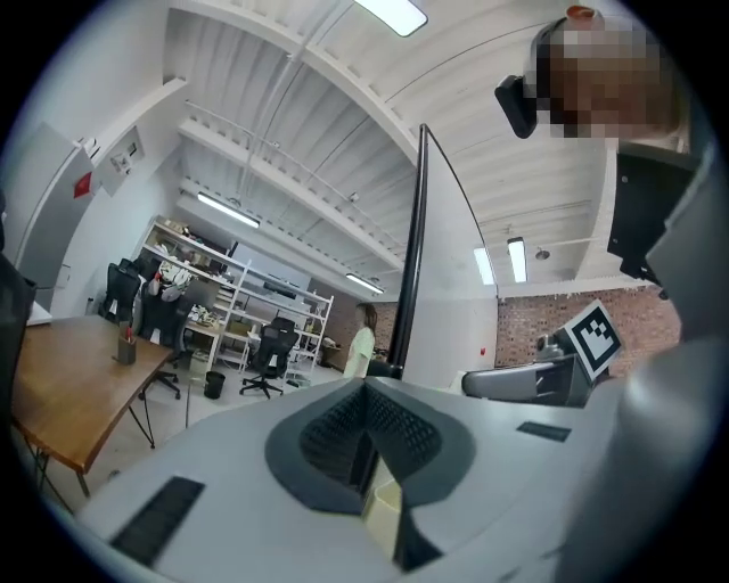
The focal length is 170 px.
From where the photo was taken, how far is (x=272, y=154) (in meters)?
1.89

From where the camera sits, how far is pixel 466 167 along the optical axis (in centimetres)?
158.4

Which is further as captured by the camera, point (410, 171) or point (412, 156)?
point (410, 171)

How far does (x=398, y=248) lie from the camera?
3.59 meters

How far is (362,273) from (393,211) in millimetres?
2990

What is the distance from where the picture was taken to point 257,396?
2181 mm

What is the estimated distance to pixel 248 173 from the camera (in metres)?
2.27

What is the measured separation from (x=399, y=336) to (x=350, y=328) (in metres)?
6.59

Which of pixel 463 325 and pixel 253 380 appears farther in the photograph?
pixel 253 380

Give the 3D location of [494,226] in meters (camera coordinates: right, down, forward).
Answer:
(2.041, -1.001, 2.254)

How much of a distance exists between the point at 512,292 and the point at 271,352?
5.03 metres

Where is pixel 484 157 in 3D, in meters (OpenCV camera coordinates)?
(1.302, -1.444, 1.381)

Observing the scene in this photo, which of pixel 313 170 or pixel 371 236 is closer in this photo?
pixel 313 170

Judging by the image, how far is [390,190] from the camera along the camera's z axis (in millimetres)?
2219

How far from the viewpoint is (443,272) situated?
0.32 m

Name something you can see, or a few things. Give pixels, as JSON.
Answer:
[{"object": "person", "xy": [362, 343]}]

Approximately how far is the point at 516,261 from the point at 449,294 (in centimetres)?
287.3

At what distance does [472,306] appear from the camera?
0.49 m
